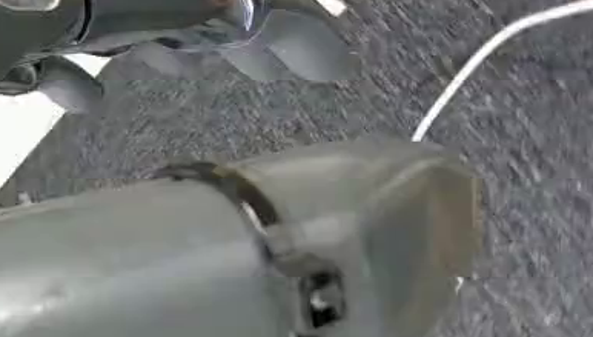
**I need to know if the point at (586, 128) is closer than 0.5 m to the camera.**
No.

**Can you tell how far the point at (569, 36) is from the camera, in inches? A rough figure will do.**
Somewhere near 27 in.

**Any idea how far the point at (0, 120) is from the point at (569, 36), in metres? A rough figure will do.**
0.84 m

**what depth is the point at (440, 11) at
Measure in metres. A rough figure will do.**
It's roughly 0.76 m from the lens.

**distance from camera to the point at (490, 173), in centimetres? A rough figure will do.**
Roughly 69 cm.

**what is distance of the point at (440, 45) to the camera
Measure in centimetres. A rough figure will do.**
The camera is 75 cm from the point at (440, 45).

